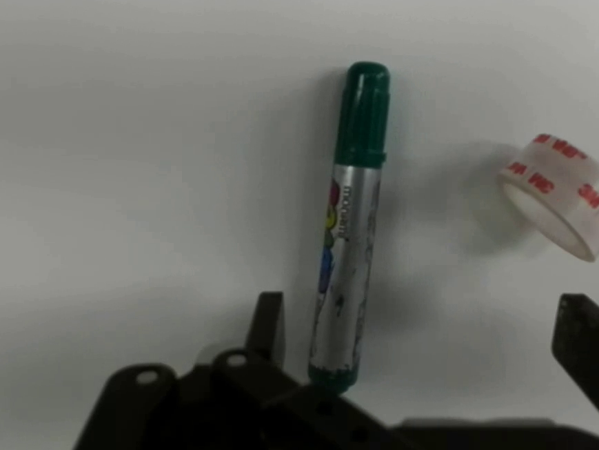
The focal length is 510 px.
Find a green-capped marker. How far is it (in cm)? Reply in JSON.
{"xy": [347, 261], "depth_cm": 17.7}
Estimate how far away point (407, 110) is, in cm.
18.2
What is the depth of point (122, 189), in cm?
18.1
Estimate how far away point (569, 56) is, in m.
0.182
